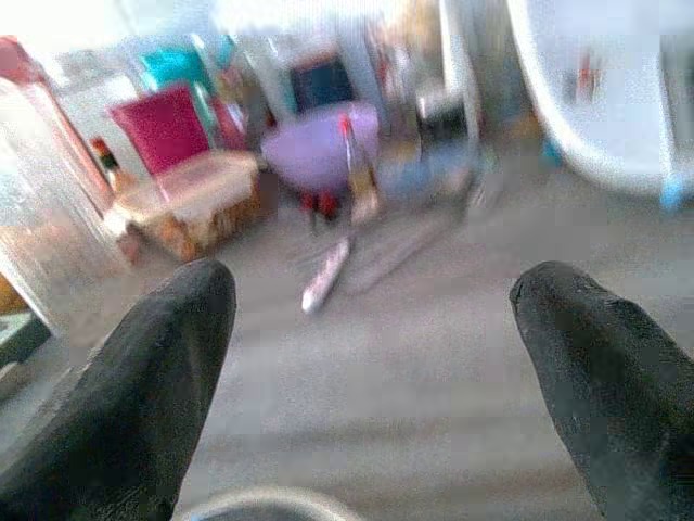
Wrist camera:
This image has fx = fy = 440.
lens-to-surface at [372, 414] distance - 0.224 metres
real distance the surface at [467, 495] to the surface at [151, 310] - 0.160 metres
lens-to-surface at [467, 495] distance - 0.178 metres
